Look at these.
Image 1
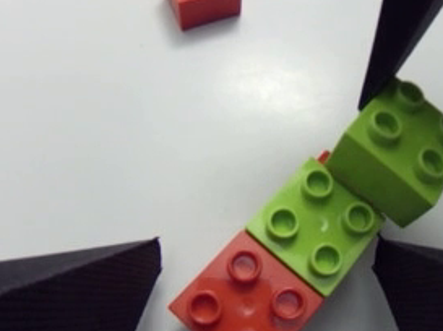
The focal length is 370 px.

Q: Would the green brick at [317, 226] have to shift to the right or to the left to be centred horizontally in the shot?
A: left
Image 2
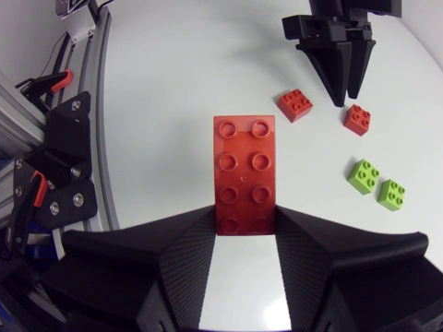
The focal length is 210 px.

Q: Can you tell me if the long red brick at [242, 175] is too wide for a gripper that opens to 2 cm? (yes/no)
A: Yes
